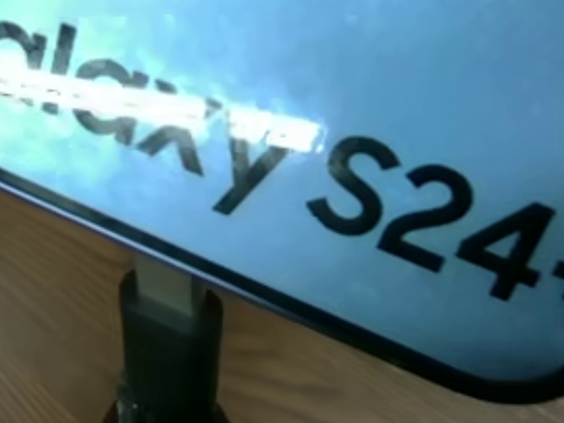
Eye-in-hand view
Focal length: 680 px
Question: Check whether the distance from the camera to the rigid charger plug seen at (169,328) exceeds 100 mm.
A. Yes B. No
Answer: B

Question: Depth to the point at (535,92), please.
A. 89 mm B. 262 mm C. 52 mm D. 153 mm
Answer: C

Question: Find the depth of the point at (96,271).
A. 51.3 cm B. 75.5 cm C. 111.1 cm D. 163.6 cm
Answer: A

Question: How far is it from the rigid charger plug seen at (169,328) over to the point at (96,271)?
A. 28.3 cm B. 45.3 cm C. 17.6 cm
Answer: B

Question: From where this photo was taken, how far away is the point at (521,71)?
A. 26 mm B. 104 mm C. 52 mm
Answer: C

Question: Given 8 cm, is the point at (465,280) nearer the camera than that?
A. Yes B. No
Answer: A

